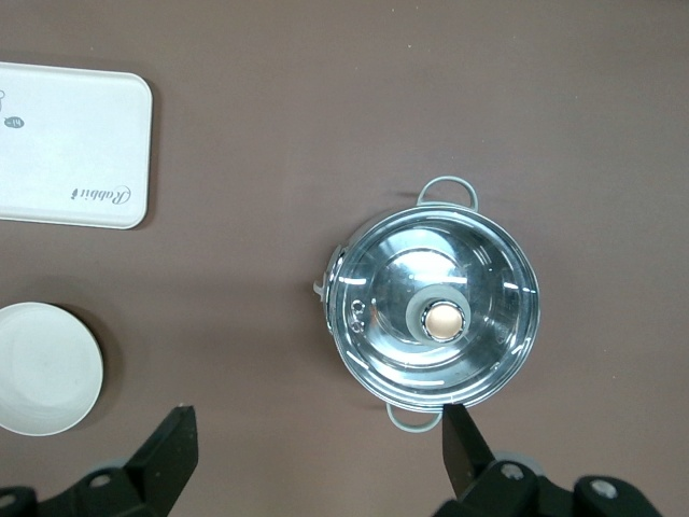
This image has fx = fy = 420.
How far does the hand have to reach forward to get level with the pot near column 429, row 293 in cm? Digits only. 27.8
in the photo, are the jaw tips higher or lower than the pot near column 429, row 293 lower
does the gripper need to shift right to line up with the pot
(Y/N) Y
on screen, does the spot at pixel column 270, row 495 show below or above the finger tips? below
